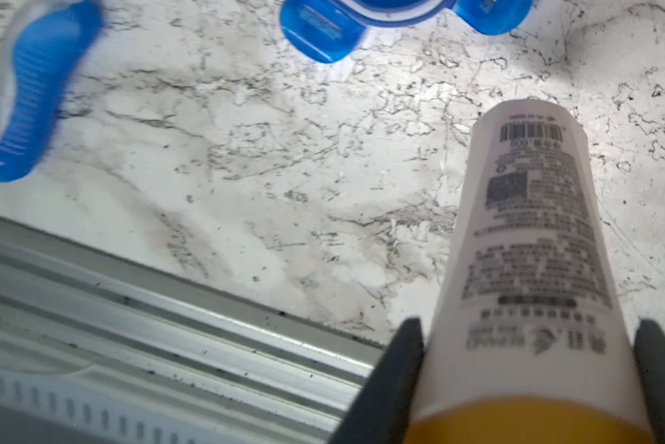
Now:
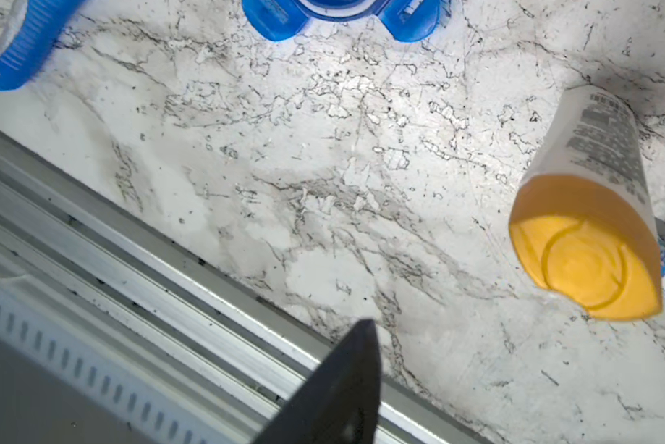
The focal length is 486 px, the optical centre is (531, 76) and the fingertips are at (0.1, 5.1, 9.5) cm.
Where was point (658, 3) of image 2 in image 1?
out of view
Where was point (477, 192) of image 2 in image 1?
[597, 186]
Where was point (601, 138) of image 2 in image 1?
out of view
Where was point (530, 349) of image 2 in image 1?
out of view
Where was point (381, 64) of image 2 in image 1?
[463, 65]
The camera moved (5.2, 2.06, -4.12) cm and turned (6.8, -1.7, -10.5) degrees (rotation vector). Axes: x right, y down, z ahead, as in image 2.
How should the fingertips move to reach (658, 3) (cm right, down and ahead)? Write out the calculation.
In image 1: out of view, so can't triangulate
Depth by eye ~ 21.7 cm
Right of the camera ~ 5.7 cm
Down from the camera ~ -3.0 cm
From the fingertips = (right, down, depth) - fingertips = (5.7, -3.0, 21.7) - (0.1, 5.1, 9.5) = (5.6, -8.1, 12.2) cm
Would closing now pinch that exact spot? no
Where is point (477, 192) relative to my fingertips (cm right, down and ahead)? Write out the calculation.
In image 1: (597, 186)
Lens distortion: small
With the camera's turn undone = (597, 186) rotated by (-6.8, 1.7, 10.5) degrees = (587, 261)
Disparity in x = 587 - 477 = 110 px
Pixels from centre = 587 - 531 = 56 px
Depth = (focal length * move right - pixels from centre * move ahead) / disparity = (486 * 5.2 - 56 * (-4.12)) / 110 = (2527.2 - (-230.72)) / 110 = 2757.92 / 110 = 25.1 cm
Right of the camera ~ -2.8 cm
Down from the camera ~ 5.6 cm
From the fingertips = (right, down, depth) - fingertips = (-2.8, 5.6, 25.1) - (0.1, 5.1, 9.5) = (-2.9, 0.5, 15.6) cm
Would closing now pinch that exact spot? no
